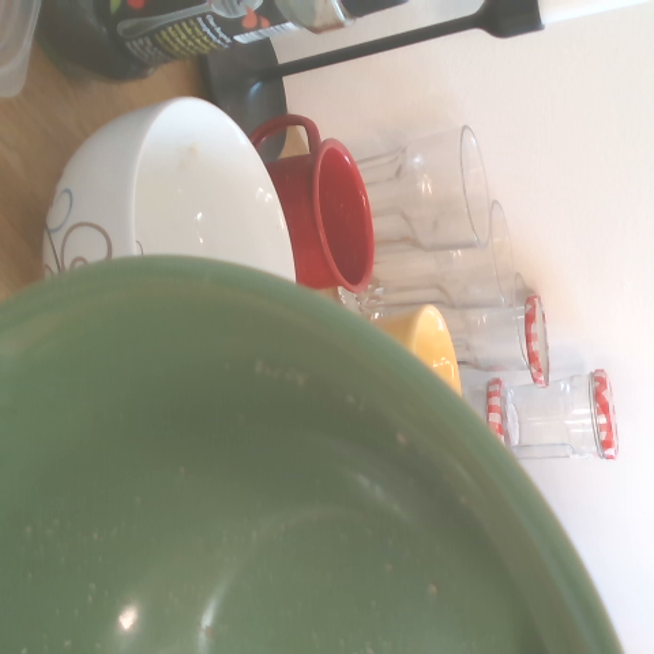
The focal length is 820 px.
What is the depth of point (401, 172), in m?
0.570
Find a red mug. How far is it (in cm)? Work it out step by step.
Position in the image: (333, 211)
Opposite edges: (293, 115), (348, 289)
Span in pixels = sqrt((348 - 293)^2 + (289 - 115)^2) = 182 px
Actual span: about 10.8 cm
Distance = focal length * actual span / span in pixels = 820 * 10.8 / 182 = 48.7 cm
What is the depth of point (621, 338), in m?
0.686
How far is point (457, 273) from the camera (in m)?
0.628
